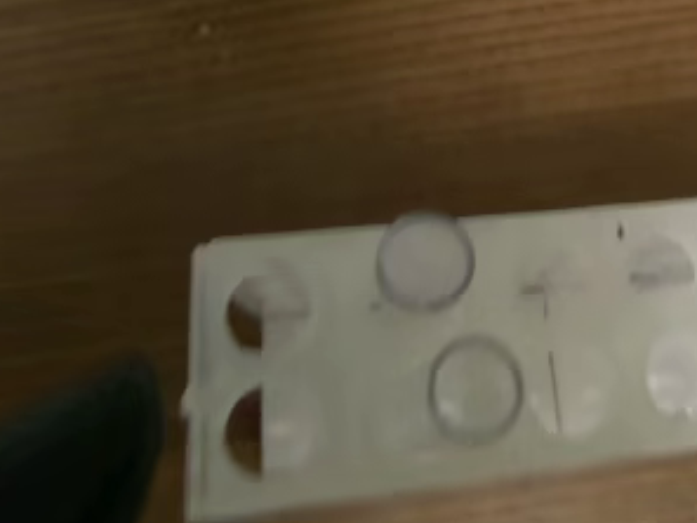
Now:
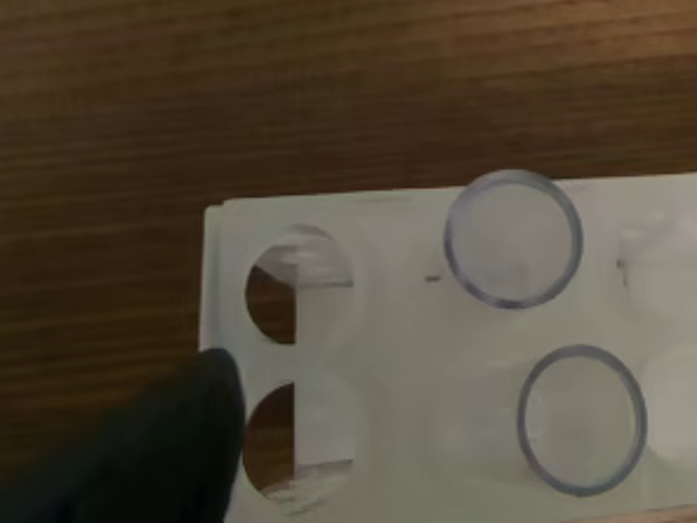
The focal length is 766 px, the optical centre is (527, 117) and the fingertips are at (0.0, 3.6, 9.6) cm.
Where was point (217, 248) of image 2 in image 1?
[204, 279]
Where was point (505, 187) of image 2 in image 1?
[418, 223]
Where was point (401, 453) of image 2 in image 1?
[348, 438]
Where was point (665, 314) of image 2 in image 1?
[559, 323]
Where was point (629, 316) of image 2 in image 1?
[528, 324]
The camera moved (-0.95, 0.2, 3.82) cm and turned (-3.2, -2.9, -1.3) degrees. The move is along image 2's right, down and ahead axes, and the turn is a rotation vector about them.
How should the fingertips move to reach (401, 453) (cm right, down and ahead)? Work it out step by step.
Same point in image 1: (348, 438)
Lens distortion: small
With the camera's turn undone = (348, 438) rotated by (3.2, 2.9, 1.3) degrees = (385, 382)
Disparity in y = 382 − 453 = -71 px
Pixels from centre = 382 − 117 = 265 px
Depth = (focal length × move down − pixels from centre × move ahead) ÷ disparity = (766 × 0.2 − 265 × 3.82) ÷ (-71) = (153.2 − 1012.3) ÷ (-71) = -859.1 ÷ (-71) = 12.1 cm
Right of the camera = (x − centre x) × depth ÷ focal length = (401 − 527) × 12.1 ÷ 766 = -2.0 cm
Down from the camera = (y − centre y) × depth ÷ focal length = (453 − 117) × 12.1 ÷ 766 = 5.3 cm
From the fingertips = (right, down, depth) − fingertips = (-2.0, 5.3, 12.1) − (0.0, 3.6, 9.6) = (-2.0, 1.7, 2.5) cm
Would closing now pinch that exact spot? no
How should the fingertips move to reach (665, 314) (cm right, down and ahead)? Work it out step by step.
Same point in image 1: (559, 323)
Lens distortion: small
With the camera's turn undone = (559, 323) rotated by (3.2, 2.9, 1.3) degrees = (593, 279)
Disparity in x = 593 − 665 = -72 px
Pixels from centre = 593 − 527 = 66 px
Depth = (focal length × move right − pixels from centre × move ahead) ÷ disparity = (766 × (-0.95) − 66 × 3.82) ÷ (-72) = (-727.7 − 252.12) ÷ (-72) = -979.82 ÷ (-72) = 13.6 cm
Right of the camera = (x − centre x) × depth ÷ focal length = (665 − 527) × 13.6 ÷ 766 = 2.5 cm
Down from the camera = (y − centre y) × depth ÷ focal length = (314 − 117) × 13.6 ÷ 766 = 3.5 cm
From the fingertips = (right, down, depth) − fingertips = (2.5, 3.5, 13.6) − (0.0, 3.6, 9.6) = (2.5, -0.1, 4.0) cm
Would closing now pinch that exact spot? no
